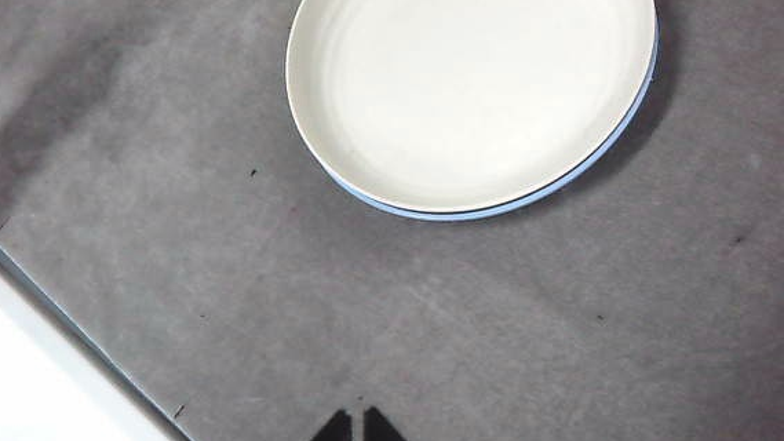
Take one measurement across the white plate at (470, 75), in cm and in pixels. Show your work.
Physical span ≈ 20.1 cm
Opposite edges: (287, 86), (648, 86)
Span in pixels = 648 - 287 = 361 px
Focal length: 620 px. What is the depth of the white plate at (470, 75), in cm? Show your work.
Distance from the camera = focal length * physical span / span in pixels = 620 * 20.1 / 361 = 34.5 cm
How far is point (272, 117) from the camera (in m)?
0.41
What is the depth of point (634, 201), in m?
0.32
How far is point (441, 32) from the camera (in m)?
0.38
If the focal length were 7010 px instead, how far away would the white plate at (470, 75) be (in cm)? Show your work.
Distance from the camera = focal length * physical span / span in pixels = 7010 * 20.1 / 361 = 390.3 cm
